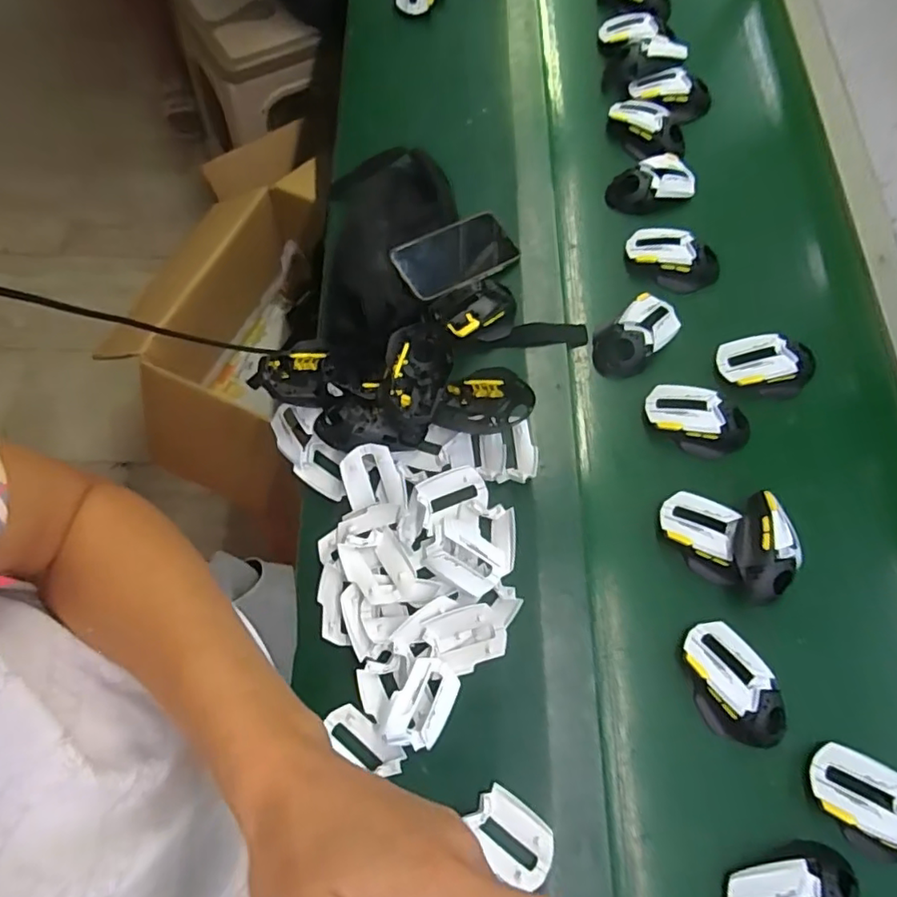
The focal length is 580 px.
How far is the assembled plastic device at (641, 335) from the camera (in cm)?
68.6
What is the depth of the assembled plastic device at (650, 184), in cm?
76.6
